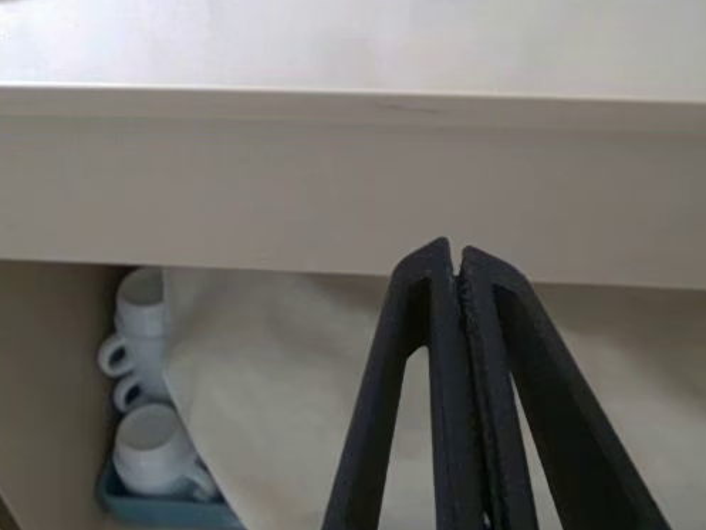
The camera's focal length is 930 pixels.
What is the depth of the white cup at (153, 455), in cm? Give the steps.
Physical size ≈ 7.9 cm
Edges: (131, 413), (176, 496)
Apparent size = √((176 − 131)² + (496 − 413)²) = 94 px
Depth = focal length × physical size ÷ apparent size = 930 × 7.9 ÷ 94 = 78.2 cm
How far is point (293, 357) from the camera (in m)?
0.701
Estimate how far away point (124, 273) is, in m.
0.823
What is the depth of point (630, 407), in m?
0.636
